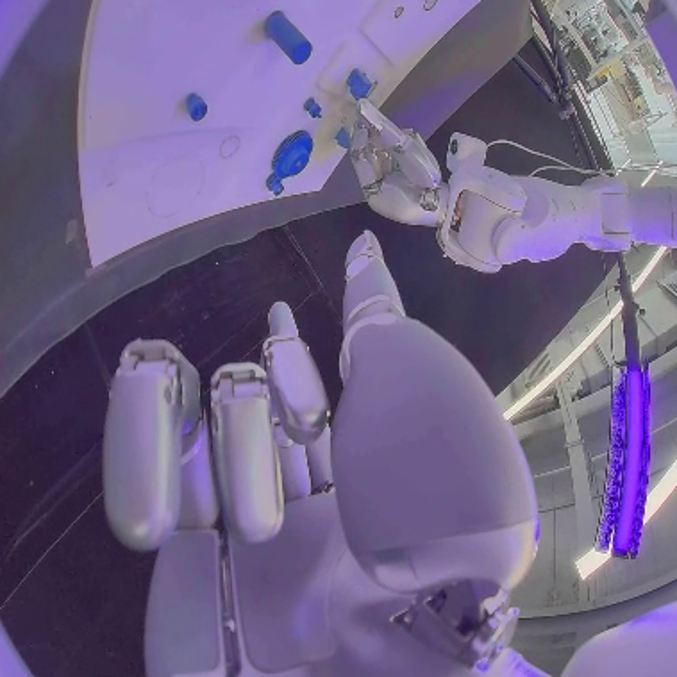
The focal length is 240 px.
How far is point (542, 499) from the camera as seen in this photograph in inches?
72.71

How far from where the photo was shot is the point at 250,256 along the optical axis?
0.932 metres

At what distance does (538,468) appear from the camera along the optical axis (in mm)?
1969

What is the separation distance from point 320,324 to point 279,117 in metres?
0.834

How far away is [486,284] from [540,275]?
0.309m

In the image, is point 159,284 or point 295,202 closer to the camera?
point 295,202

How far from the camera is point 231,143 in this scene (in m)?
0.205

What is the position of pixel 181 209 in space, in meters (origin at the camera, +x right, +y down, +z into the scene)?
(-0.174, -0.114, 0.220)

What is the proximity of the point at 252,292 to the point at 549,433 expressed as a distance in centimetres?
315.1

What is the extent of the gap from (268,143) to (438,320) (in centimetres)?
99.3

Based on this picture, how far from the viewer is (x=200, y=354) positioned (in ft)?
2.332

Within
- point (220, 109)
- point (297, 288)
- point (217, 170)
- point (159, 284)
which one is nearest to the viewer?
point (220, 109)

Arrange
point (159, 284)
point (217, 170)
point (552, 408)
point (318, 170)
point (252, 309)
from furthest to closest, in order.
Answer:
1. point (552, 408)
2. point (252, 309)
3. point (159, 284)
4. point (318, 170)
5. point (217, 170)

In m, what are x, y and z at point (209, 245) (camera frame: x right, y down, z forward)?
(-0.196, -0.113, 0.327)

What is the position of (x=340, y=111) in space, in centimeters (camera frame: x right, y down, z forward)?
(-0.1, -25.3, 27.9)

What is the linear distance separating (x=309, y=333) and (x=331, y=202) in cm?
50.2

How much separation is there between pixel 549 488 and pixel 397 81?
3.207 metres

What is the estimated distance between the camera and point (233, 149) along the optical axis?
21.2 cm

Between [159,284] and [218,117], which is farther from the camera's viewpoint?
[159,284]

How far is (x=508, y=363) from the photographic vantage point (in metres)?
1.059

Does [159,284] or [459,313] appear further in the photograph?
[459,313]

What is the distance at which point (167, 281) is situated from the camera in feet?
2.289

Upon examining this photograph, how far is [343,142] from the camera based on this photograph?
0.327 m
